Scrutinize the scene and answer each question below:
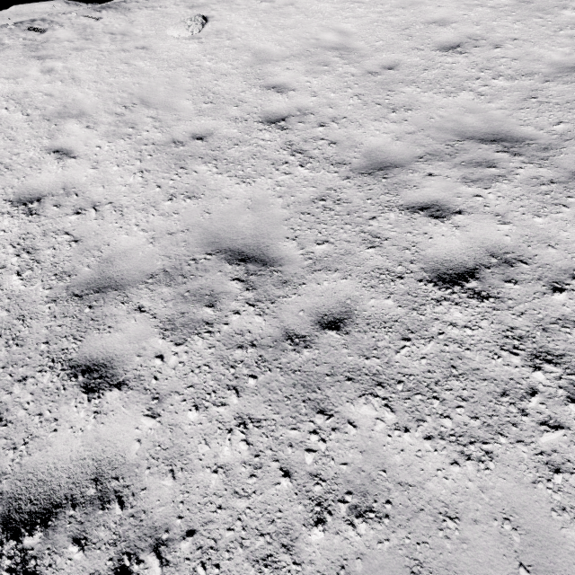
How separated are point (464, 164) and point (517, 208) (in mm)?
1049

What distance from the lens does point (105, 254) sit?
12.3ft

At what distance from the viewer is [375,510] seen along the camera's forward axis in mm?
1906

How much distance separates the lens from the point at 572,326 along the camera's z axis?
2.48m

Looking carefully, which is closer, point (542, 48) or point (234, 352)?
point (234, 352)

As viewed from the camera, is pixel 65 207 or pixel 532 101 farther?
pixel 532 101

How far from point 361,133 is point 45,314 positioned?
17.0ft

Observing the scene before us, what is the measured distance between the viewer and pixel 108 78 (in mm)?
6172

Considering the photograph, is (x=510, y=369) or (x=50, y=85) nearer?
(x=510, y=369)

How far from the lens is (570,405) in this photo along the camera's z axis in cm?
214

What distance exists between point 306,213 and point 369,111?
108 inches

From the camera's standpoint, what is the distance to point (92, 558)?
1905 millimetres

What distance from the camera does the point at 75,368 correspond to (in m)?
2.77

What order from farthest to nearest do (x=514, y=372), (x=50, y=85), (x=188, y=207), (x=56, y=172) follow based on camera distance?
(x=50, y=85) > (x=56, y=172) > (x=188, y=207) > (x=514, y=372)

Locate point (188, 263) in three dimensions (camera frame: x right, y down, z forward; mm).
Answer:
(-1215, -291, 3520)

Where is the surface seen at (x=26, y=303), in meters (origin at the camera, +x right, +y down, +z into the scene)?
(-3.06, 0.18, 3.38)

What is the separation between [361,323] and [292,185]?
2543 mm

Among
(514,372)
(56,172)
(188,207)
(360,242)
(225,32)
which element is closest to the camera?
(514,372)

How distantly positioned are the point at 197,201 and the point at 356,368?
3.24 metres

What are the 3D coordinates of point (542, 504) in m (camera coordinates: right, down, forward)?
(1.62, 1.38, 1.83)

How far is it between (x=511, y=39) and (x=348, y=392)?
7912mm

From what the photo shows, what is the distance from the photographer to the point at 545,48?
5531 millimetres

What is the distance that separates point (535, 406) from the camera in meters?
2.17
